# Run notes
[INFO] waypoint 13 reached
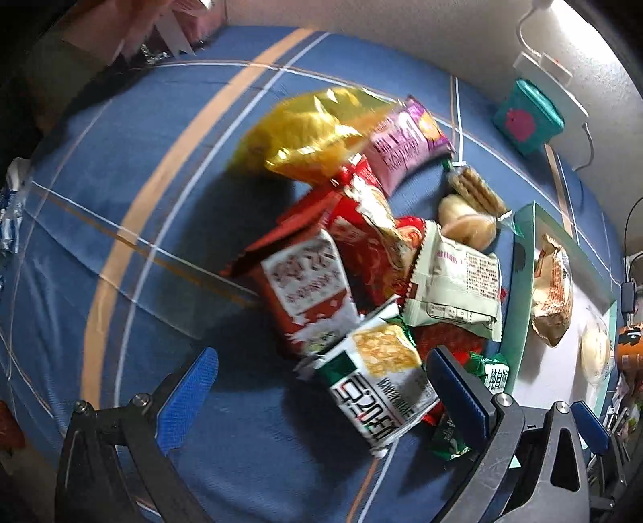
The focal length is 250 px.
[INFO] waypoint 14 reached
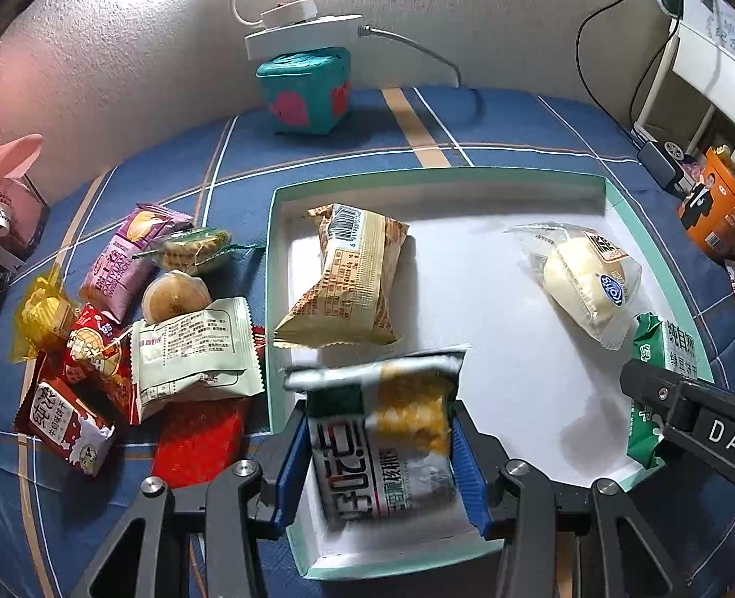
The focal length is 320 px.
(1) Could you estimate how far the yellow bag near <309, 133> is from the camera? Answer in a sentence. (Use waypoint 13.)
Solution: From where the picture was taken, the yellow bag near <309, 133> is about 9.7 cm away.
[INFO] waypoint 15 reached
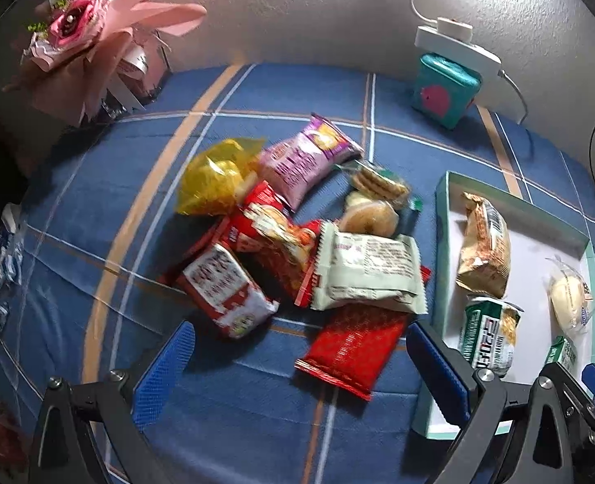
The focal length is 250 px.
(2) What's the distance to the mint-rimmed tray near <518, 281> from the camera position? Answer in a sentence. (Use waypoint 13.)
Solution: From where the picture was taken, the mint-rimmed tray near <518, 281> is about 15.8 cm away.
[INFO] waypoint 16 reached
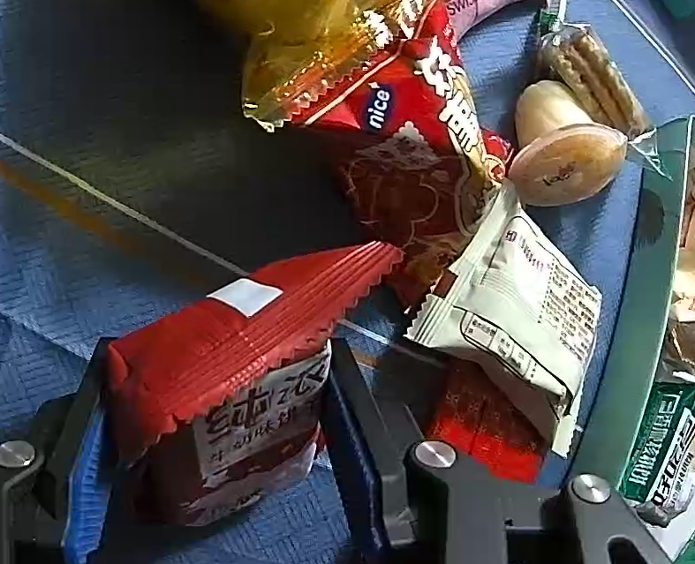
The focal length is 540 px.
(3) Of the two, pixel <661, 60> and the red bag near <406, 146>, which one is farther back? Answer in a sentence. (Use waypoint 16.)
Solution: Seen from the camera, of pixel <661, 60> and the red bag near <406, 146> the further one is pixel <661, 60>.
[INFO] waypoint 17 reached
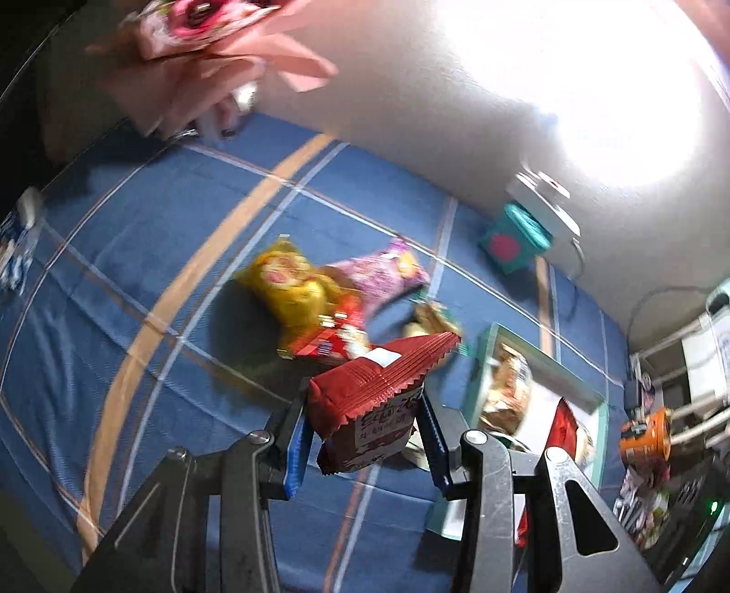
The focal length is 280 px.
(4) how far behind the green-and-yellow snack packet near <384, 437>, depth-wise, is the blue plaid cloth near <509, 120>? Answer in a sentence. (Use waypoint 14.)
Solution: With the green-and-yellow snack packet near <384, 437> set to zero depth, the blue plaid cloth near <509, 120> sits at 22.1 cm.
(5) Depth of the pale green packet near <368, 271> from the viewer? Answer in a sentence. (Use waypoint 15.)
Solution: Measured from the camera, the pale green packet near <368, 271> is 17.1 cm away.
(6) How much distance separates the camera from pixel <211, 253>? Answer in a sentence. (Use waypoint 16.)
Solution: The estimated depth of pixel <211, 253> from the camera is 14.8 cm.
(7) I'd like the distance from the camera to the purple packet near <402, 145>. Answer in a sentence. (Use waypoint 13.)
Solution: The z-distance from the camera to the purple packet near <402, 145> is 14.6 cm.
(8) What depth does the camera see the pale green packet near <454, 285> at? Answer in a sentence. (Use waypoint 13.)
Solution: Seen from the camera, the pale green packet near <454, 285> lies at a depth of 13.2 cm.
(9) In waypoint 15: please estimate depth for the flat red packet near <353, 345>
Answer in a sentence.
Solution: The picture puts the flat red packet near <353, 345> at a depth of 16.6 cm.
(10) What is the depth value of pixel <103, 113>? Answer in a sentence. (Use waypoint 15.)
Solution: Relative to the camera, pixel <103, 113> sits at a depth of 31.6 cm.
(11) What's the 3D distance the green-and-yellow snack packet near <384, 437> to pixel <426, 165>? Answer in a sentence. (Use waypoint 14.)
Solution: Going straight from the green-and-yellow snack packet near <384, 437> to pixel <426, 165> covers 23.8 cm.
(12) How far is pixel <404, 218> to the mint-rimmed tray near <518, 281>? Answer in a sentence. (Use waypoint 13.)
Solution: As the crow flies, pixel <404, 218> to the mint-rimmed tray near <518, 281> is 12.1 cm.
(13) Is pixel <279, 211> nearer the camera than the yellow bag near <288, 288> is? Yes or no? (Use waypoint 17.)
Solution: no
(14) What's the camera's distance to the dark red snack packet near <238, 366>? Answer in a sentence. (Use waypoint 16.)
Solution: The camera sees the dark red snack packet near <238, 366> at a depth of 9.3 cm.
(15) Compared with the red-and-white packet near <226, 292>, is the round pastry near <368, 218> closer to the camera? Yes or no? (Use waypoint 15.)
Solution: no
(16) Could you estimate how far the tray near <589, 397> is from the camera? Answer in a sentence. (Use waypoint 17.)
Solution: From where the picture was taken, the tray near <589, 397> is about 32.6 cm away.
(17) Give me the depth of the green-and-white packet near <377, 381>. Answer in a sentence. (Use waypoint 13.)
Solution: Looking through the camera, the green-and-white packet near <377, 381> is about 11.5 cm away.
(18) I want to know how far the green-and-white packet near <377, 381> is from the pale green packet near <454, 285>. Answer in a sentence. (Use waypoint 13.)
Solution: The green-and-white packet near <377, 381> and the pale green packet near <454, 285> are 7.2 cm apart.
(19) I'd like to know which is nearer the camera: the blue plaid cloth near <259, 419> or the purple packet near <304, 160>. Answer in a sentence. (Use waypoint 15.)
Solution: For the blue plaid cloth near <259, 419> versus the purple packet near <304, 160>, closer to the camera is the blue plaid cloth.
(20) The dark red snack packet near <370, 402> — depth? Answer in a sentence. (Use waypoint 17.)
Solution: The distance from the camera to the dark red snack packet near <370, 402> is 8.8 cm.
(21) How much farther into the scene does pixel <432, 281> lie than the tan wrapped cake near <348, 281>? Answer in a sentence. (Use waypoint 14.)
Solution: Relative to the tan wrapped cake near <348, 281>, pixel <432, 281> is further back by 4.8 cm.
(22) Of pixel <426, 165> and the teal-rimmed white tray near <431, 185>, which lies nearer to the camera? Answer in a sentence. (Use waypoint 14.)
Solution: Checking pixel <426, 165> against the teal-rimmed white tray near <431, 185>, the one with less depth is the teal-rimmed white tray near <431, 185>.
